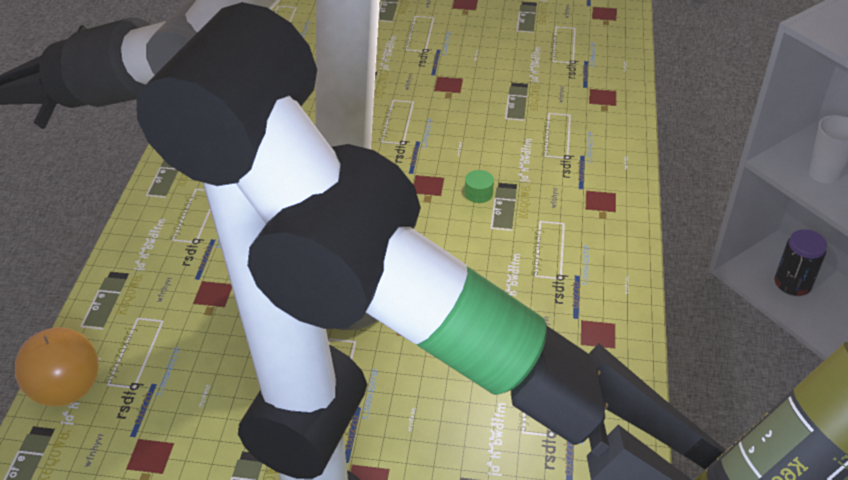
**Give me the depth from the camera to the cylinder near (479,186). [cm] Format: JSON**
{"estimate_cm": 115.0}

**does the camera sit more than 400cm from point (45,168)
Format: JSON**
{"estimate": false}

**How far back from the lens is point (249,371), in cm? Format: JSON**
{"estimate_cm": 98.9}

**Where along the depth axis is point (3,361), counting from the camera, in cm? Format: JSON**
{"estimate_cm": 198.6}

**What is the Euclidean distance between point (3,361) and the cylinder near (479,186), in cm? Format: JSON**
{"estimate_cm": 126.3}

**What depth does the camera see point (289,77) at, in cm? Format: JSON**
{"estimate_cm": 53.9}

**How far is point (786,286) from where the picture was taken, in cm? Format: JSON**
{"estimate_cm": 207.7}

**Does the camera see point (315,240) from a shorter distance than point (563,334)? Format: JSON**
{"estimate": true}

